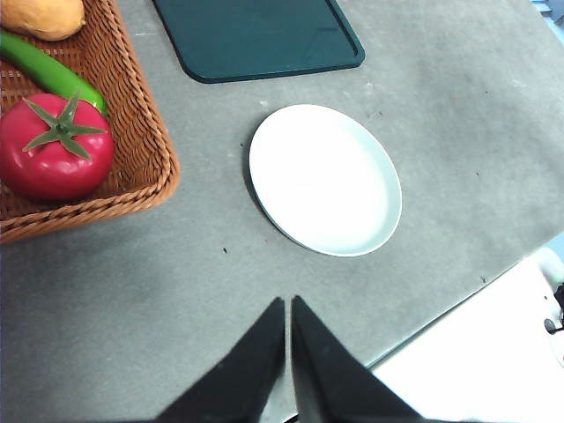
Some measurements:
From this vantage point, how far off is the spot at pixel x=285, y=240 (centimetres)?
40.4cm

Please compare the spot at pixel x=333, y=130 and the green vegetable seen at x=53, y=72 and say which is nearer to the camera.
the green vegetable seen at x=53, y=72

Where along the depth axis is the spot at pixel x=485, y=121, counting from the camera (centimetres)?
64.1cm

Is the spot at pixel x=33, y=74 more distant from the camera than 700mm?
no

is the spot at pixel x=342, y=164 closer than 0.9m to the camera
yes

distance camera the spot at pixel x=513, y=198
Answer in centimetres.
58.5cm

